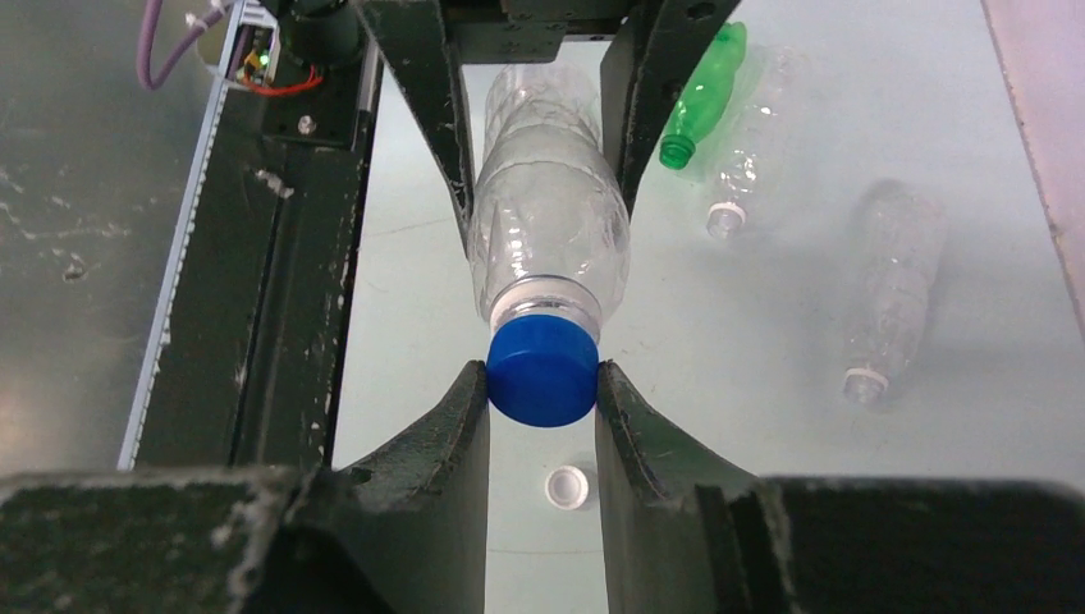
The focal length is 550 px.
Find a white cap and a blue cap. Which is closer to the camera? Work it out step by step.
White cap: at (567, 480), depth ≈ 41.2 cm
Blue cap: at (544, 352), depth ≈ 13.3 cm
Comparison: 13.3 < 41.2
Closer to the camera: blue cap
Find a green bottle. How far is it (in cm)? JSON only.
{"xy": [706, 95], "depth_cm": 49.5}
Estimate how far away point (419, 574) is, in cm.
6.0
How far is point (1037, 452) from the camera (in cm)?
50.0
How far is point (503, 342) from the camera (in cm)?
14.0
